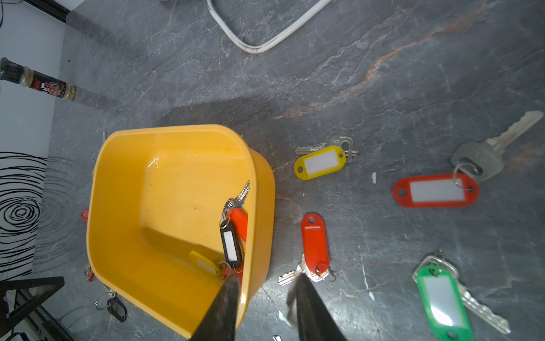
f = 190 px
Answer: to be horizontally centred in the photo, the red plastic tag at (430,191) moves left.
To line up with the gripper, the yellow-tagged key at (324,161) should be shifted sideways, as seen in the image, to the left.
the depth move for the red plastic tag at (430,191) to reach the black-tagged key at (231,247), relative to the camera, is farther
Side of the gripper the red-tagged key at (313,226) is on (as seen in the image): right
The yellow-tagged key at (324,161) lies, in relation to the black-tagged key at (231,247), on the right side of it in the image.
